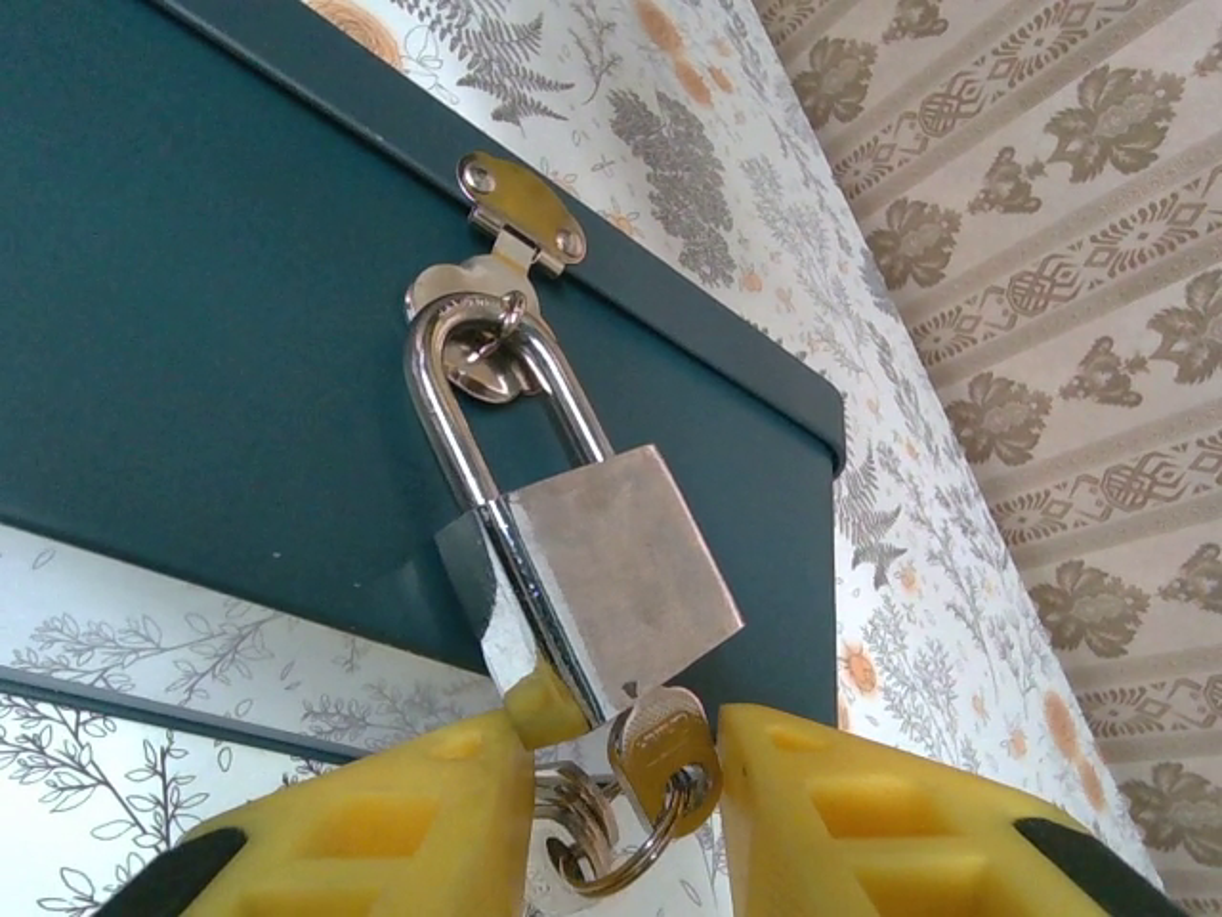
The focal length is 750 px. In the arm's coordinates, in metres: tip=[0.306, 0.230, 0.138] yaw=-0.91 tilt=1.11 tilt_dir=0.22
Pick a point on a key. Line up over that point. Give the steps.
Key: pixel (667, 734)
Going straight down, the gripper lands at: (626, 742)
Offset right in the picture: about -0.002 m
Offset up in the picture: about -0.001 m
Picture right, in the arm's axes = (cos(yaw), sin(yaw)) = (cos(-0.91), sin(-0.91)) = (0.614, -0.790)
Picture up, in the arm's axes = (-sin(yaw), cos(yaw)) = (0.790, 0.614)
Move = offset right * picture right + offset up * picture up = -0.002 * (0.614, -0.790) + (-0.001) * (0.790, 0.614) = (-0.002, 0.001) m
Target = tip + move = (0.306, 0.230) + (-0.002, 0.001) = (0.304, 0.231) m
Distance to move = sqrt((-0.002)^2 + 0.001^2) = 0.002 m
Lined up before moving (within 0.02 m)? 0.002 < 0.02, so yes
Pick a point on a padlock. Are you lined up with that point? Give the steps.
Padlock: pixel (611, 562)
Going straight down, the gripper lands at: (626, 742)
Offset right in the picture: about -0.015 m
Offset up in the picture: about 0.015 m
Picture right, in the arm's axes = (cos(yaw), sin(yaw)) = (cos(-0.91), sin(-0.91)) = (0.614, -0.790)
Picture up, in the arm's axes = (-sin(yaw), cos(yaw)) = (0.790, 0.614)
Move = offset right * picture right + offset up * picture up = -0.015 * (0.614, -0.790) + 0.015 * (0.790, 0.614) = (0.003, 0.021) m
Target = tip + move = (0.306, 0.230) + (0.003, 0.021) = (0.309, 0.251) m
Distance to move = sqrt(0.003^2 + 0.021^2) = 0.021 m
Lined up (within 0.02 m)? 0.021 >= 0.02, so no
